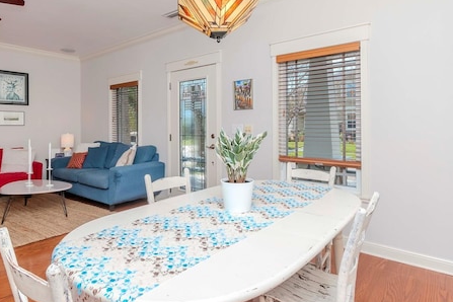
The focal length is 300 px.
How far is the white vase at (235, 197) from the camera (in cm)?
153.2
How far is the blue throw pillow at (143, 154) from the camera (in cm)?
460.5
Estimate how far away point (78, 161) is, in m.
5.12
